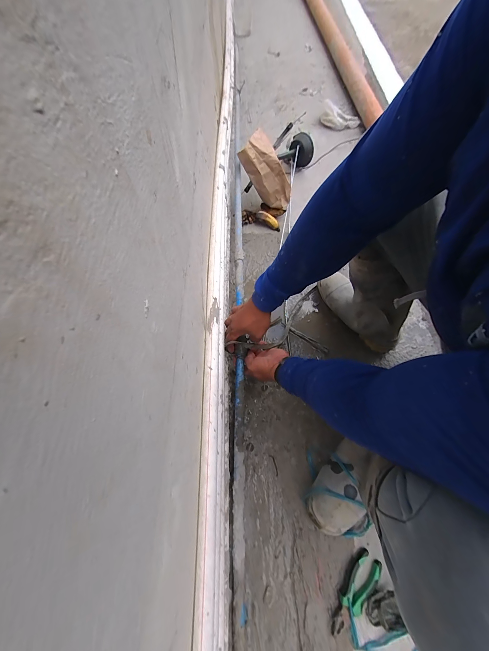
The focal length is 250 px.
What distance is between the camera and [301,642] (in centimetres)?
49.6

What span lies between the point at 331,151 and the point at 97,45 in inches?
51.87

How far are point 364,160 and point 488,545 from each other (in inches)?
14.83

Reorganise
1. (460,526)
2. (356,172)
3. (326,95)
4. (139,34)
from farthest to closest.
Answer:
(326,95), (356,172), (460,526), (139,34)

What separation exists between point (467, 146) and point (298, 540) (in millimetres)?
717

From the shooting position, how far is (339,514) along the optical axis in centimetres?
52.2

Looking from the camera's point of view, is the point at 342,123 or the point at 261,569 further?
the point at 342,123

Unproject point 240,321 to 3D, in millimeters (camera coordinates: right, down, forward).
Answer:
(-9, -9, 561)

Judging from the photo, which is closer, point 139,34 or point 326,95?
point 139,34

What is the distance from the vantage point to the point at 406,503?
25.9 cm

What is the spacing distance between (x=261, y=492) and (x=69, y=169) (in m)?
0.69

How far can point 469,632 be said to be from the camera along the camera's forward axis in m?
0.16

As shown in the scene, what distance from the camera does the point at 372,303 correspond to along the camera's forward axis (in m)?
0.62

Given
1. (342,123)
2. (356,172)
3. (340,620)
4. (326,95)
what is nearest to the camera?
(356,172)

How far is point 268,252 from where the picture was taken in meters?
0.91

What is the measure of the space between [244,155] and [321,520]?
38.95 inches

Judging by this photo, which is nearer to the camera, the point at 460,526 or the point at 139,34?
the point at 139,34

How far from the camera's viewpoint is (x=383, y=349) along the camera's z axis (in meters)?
0.71

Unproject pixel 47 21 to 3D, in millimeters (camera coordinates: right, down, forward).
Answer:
(-66, -103, 85)

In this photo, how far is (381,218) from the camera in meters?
0.33

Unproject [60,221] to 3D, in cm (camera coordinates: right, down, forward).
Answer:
(-6.8, -3.8, 9.3)

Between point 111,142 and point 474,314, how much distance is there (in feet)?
0.90

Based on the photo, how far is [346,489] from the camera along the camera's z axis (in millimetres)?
544
